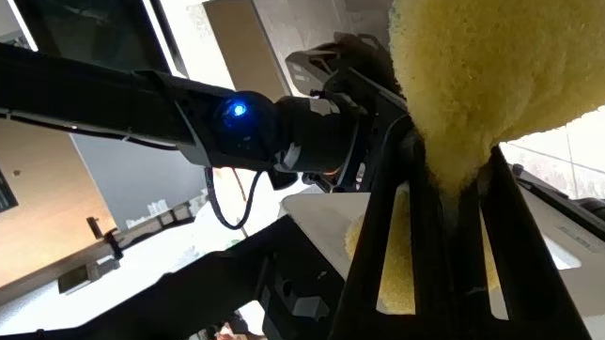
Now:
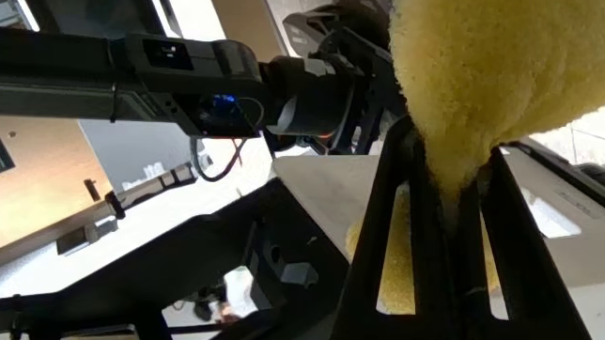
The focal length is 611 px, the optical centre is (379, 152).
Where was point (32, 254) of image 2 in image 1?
[33, 293]
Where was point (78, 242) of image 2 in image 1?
[79, 281]
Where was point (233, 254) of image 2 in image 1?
[245, 289]
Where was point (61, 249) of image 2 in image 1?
[62, 288]
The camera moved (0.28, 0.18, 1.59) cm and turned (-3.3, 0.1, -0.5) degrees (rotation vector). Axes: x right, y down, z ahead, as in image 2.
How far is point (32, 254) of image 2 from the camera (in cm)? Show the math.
Match in image 1: (33, 293)
Lens distortion: small
With the camera's turn undone = (33, 293) rotated by (3.3, -0.1, 0.5) degrees = (34, 254)
Parallax in x = 34 − 32 = 2 px, too small to triangulate
Estimated depth ≈ 321.1 cm
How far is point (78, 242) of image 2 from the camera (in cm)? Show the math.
Match in image 1: (79, 281)
Lens distortion: small
With the camera's turn undone = (79, 281) rotated by (3.3, -0.1, 0.5) degrees = (80, 242)
Parallax in x = 80 − 78 = 2 px, too small to triangulate
Estimated depth ≈ 330.6 cm
